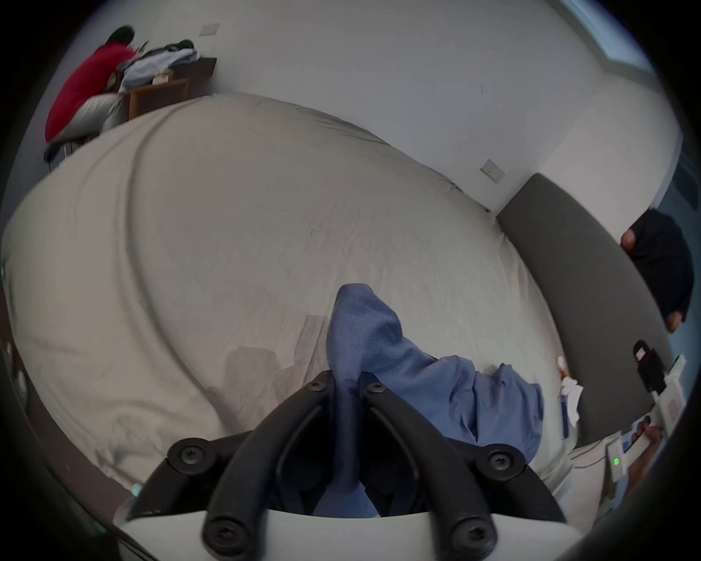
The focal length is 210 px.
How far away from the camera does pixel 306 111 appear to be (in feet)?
3.04

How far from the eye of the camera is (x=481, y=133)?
0.89m

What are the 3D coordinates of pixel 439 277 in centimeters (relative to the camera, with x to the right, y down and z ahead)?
(18.1, -1.0, 40.2)

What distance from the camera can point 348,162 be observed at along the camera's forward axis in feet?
1.94

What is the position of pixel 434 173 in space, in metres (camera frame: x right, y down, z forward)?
(0.507, -0.661, 1.094)

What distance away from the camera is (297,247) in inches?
11.59

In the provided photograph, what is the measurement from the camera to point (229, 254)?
23.9 centimetres

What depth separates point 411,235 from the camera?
1.488 feet

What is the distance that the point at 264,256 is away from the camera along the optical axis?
0.857 feet

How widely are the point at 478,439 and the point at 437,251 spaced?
15.70 inches

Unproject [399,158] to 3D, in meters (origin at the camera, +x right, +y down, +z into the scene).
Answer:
(0.248, -0.635, 0.936)

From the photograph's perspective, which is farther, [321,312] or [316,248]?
[316,248]

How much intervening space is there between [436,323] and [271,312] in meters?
0.25

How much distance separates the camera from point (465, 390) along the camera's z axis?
0.740 ft

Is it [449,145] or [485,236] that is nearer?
[485,236]

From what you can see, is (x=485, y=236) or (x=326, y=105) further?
(x=326, y=105)

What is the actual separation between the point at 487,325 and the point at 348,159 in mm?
624

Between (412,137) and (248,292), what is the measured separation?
1.28 meters

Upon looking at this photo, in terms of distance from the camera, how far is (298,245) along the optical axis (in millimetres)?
296

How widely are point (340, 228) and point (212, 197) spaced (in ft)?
0.76

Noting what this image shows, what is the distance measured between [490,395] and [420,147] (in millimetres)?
1306

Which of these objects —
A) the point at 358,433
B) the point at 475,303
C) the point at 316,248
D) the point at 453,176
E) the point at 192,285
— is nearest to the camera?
the point at 358,433

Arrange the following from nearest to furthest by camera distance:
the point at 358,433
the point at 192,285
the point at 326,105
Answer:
the point at 358,433, the point at 192,285, the point at 326,105
